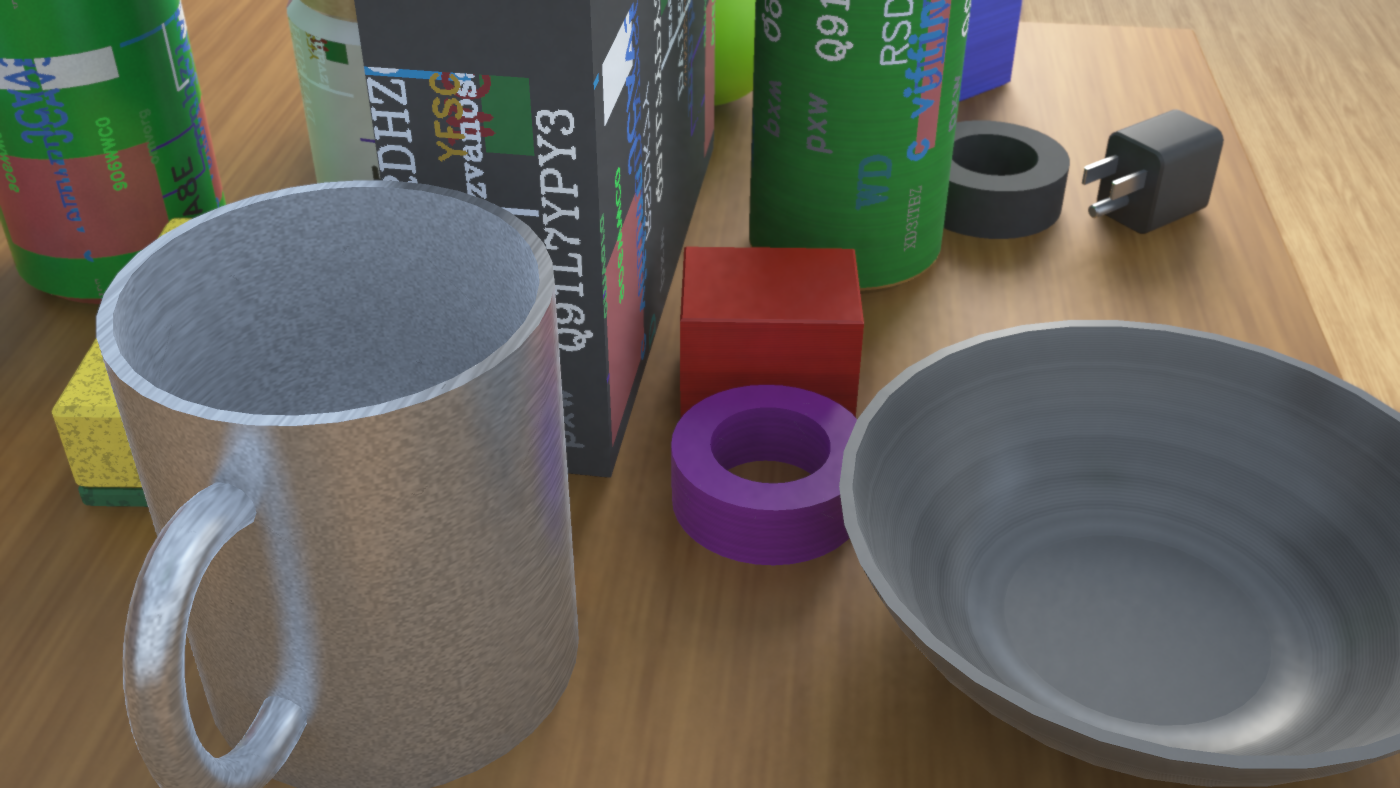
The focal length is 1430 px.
What depth would a depth sensor at the camera report for the bowl at (x=1143, y=546)? Roughly is fine. Say it as you would aloud.
Thirty-seven centimetres.
What depth would a depth sensor at the camera report for the block at (x=770, y=322)? Roughly is fine. Say it as you would aloud.
Forty centimetres.
What depth would a depth sensor at the camera report for the point at (x=1352, y=754)? Roughly is fine. Say it as you would aloud.
Twenty-seven centimetres.
What depth would a depth sensor at the camera report for the plug at (x=1156, y=171)? Roughly is fine. Say it as you would aloud.
Forty-nine centimetres.
What depth would a depth sensor at the camera report for the point at (x=178, y=472)? Roughly is fine. Say it as you would aloud.
Twenty-six centimetres.
What depth would a depth sensor at the camera report for the point at (x=1363, y=266)? Roughly is fine. Say it as you would aloud.
Two hundred two centimetres.
What's the distance to the point at (x=1377, y=674) from the camera position? Roughly is fine. Say it as you would aloud.
Thirty-two centimetres.
Identify the one closer to the camera: the point at (x=44, y=85) or the point at (x=340, y=390).
The point at (x=340, y=390).
